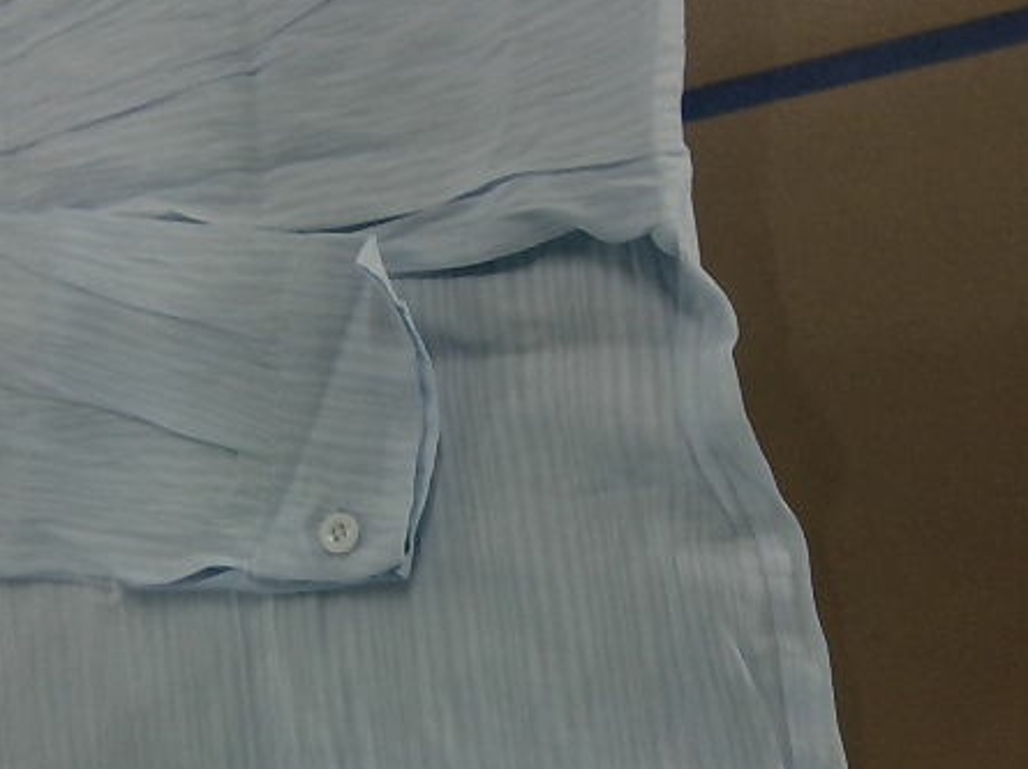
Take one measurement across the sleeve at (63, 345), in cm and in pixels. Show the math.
Actual size: about 12.4 cm
Edge pixels: (37, 576), (79, 211)
Apparent size = sqrt((79 - 37)^2 + (576 - 211)^2) = 367 px
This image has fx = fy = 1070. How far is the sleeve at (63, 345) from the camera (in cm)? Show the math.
Depth = focal length * actual size / apparent size = 1070 * 12.4 / 367 = 36.2 cm
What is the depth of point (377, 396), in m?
0.33
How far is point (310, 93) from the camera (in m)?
0.35
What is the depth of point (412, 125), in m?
0.33
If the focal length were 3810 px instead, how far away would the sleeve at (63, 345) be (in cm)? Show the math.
Depth = focal length * actual size / apparent size = 3810 * 12.4 / 367 = 128.7 cm
